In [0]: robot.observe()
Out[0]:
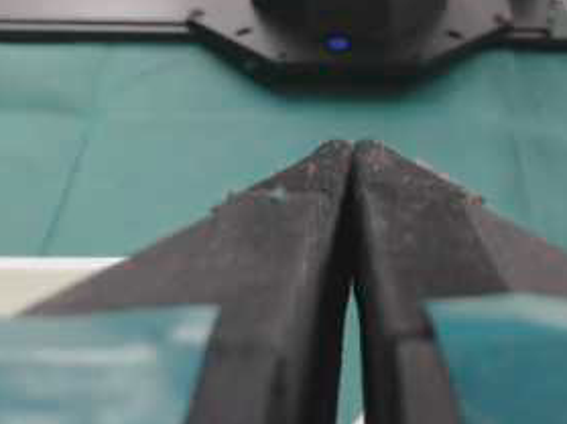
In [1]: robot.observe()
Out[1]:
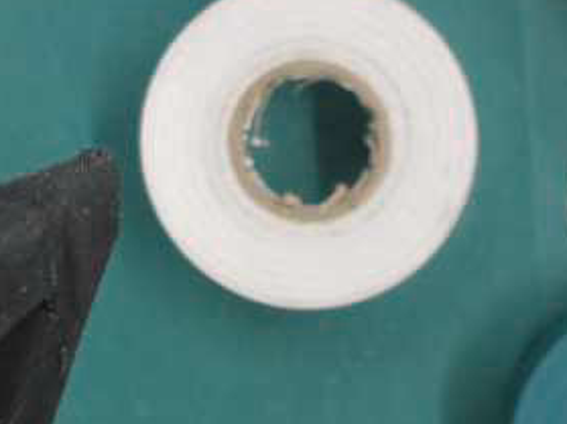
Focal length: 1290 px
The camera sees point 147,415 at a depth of 324 mm.
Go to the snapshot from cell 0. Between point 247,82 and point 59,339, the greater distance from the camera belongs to point 247,82.
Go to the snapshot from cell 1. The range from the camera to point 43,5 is 320 mm.
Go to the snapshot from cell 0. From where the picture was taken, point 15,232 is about 666 mm away.
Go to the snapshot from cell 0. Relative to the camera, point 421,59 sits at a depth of 777 mm.
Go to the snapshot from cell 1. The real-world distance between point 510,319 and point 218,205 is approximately 78 mm.
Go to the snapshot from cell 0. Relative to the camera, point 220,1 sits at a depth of 838 mm.
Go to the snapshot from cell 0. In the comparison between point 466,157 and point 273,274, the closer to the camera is point 273,274.
